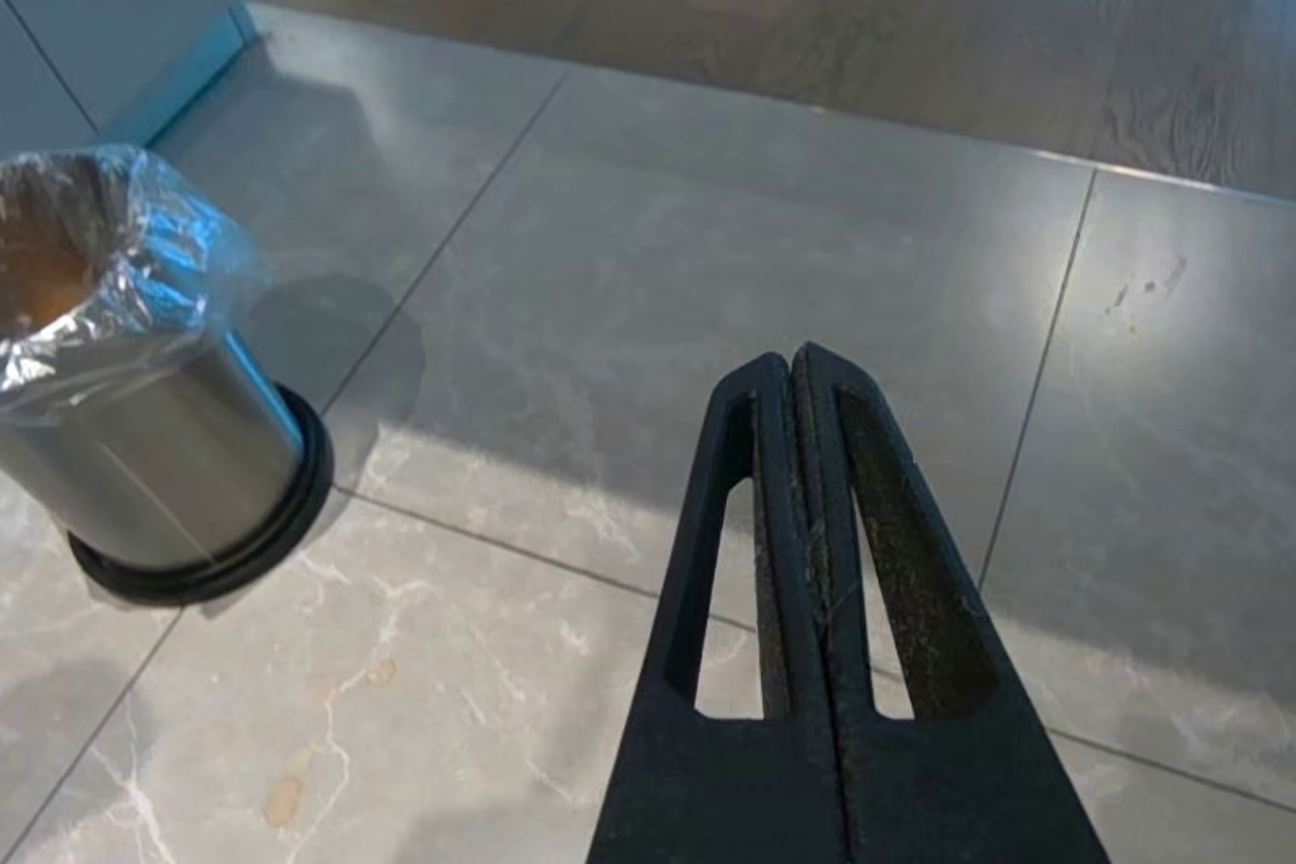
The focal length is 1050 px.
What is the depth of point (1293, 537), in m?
0.811
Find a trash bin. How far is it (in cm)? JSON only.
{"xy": [2, 311], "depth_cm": 76.0}
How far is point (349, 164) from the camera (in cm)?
113.8
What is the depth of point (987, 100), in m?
1.126
